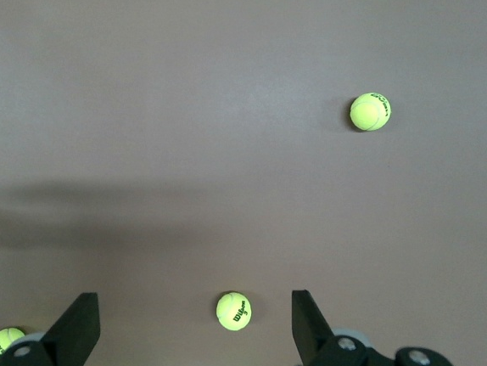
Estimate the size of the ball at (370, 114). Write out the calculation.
Real size ≈ 6.5 cm
Edges: (370, 92), (370, 130)
Size in pixels = 130 - 92 = 38 px
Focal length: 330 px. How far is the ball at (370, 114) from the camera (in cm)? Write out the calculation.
Depth = focal length * real size / size in pixels = 330 * 6.5 / 38 = 56.4 cm
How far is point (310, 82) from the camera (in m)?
0.615
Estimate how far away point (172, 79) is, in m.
0.617
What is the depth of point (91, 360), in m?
0.693
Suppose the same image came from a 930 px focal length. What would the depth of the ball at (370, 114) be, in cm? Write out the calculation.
Depth = focal length * real size / size in pixels = 930 * 6.5 / 38 = 159.1 cm
